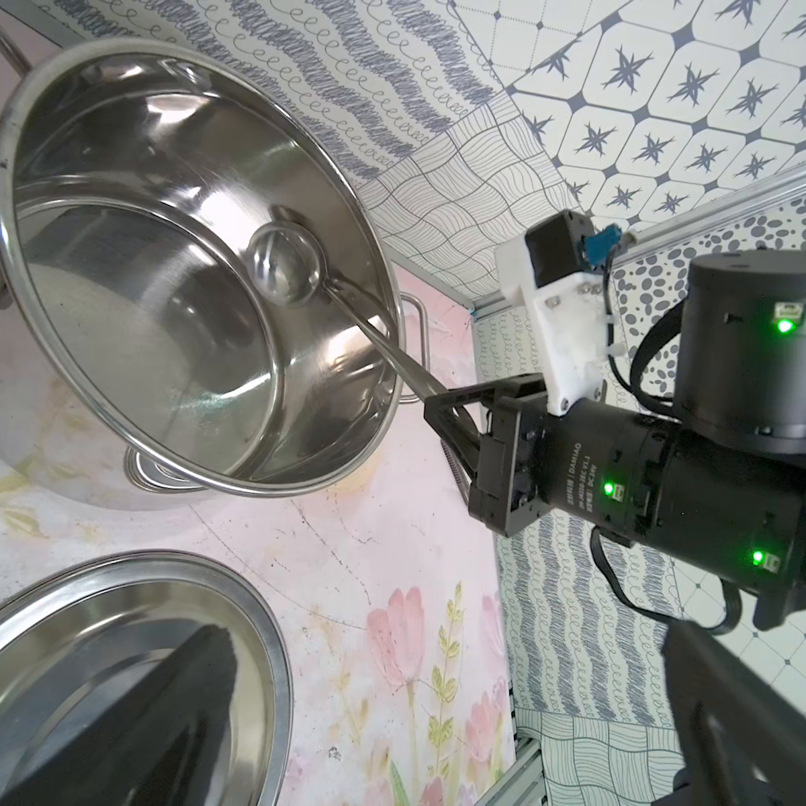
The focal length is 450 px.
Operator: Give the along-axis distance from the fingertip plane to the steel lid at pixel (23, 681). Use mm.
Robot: Still 106 millimeters.
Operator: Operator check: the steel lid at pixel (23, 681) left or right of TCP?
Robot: Confirmed: left.
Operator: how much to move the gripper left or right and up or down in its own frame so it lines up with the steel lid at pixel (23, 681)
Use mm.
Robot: You'd move 254 millimeters to the left and 179 millimeters down.
